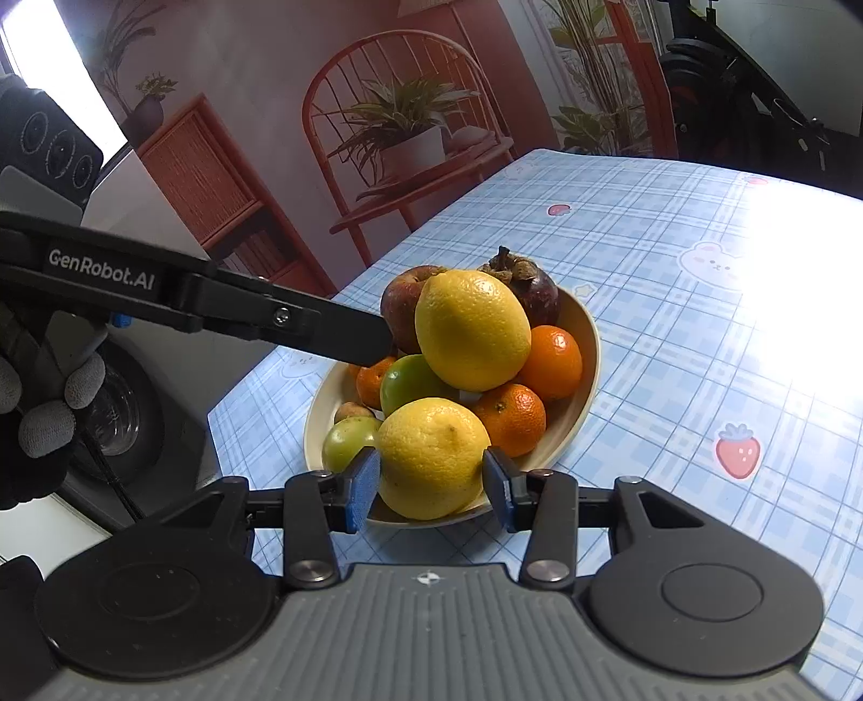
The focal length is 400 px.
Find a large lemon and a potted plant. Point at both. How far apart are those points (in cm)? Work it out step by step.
Large lemon: at (472, 324), depth ≈ 17.9 cm
Potted plant: at (399, 120), depth ≈ 74.1 cm
Gap in the image plane ≈ 48.1 cm
Depth gap = 74.1 − 17.9 = 56.2 cm
Distance = √(gap in the image plane² + depth gap²) = √(48.1² + 56.2²) = 74.0 cm
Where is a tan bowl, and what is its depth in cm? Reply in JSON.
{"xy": [337, 392], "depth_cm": 27.9}
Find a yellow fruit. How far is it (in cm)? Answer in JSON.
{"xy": [432, 441], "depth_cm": 12.9}
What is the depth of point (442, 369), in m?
0.192
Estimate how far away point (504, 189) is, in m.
0.472
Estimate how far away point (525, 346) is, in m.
0.188
